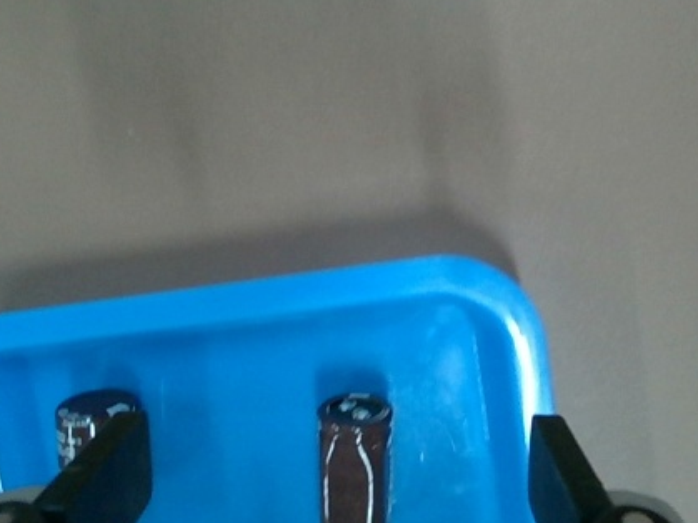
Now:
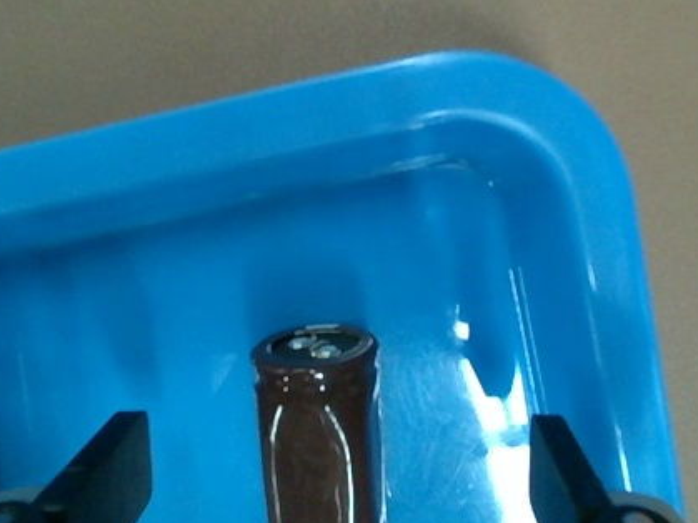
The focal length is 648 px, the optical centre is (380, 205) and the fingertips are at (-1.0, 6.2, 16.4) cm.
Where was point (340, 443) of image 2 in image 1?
[367, 471]
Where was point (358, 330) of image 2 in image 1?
[382, 400]
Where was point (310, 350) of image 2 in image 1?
[352, 413]
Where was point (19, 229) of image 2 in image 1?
[173, 330]
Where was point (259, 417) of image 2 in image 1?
[319, 448]
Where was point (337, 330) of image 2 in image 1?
[369, 399]
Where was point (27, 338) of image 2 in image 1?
[176, 387]
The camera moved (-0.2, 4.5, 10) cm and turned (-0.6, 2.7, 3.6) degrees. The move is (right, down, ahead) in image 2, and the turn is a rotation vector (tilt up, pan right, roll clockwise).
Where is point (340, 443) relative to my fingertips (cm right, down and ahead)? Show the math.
In image 1: (367, 471)
Lens distortion: small, but the shift is too small to rely on once the turn is undone
Estimated depth ≈ 14.0 cm
Right of the camera = (x - centre x) * depth / focal length = (340 - 380) * 14.0 / 648 = -0.9 cm
Down from the camera = (y - centre y) * depth / focal length = (443 - 205) * 14.0 / 648 = 5.1 cm
From the fingertips = (right, down, depth) - fingertips = (-0.9, 5.1, 14.0) - (-1.0, 6.2, 16.4) = (0.1, -1.1, -2.4) cm
If I closed now, would that point be between the fingertips? maybe
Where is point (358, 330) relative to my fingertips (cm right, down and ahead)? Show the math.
In image 1: (382, 400)
Lens distortion: small
Corrected for the turn = (382, 400) rotated by (0.6, -2.7, -3.6) degrees = (364, 393)
Parallax in y = 393 - 330 = 63 px
Pixels from centre = 393 - 205 = 188 px
Depth = (focal length * move down - pixels from centre * move ahead) / parallax = (648 * 4.5 - 188 * 10) / 63 = (2916 - 1880) / 63 = 1036 / 63 = 16.4 cm
Right of the camera = (x - centre x) * depth / focal length = (358 - 380) * 16.4 / 648 = -0.6 cm
Down from the camera = (y - centre y) * depth / focal length = (330 - 205) * 16.4 / 648 = 3.2 cm
From the fingertips = (right, down, depth) - fingertips = (-0.6, 3.2, 16.4) - (-1.0, 6.2, 16.4) = (0.4, -3.0, 0.0) cm
If I closed now, would that point be between the fingertips? no
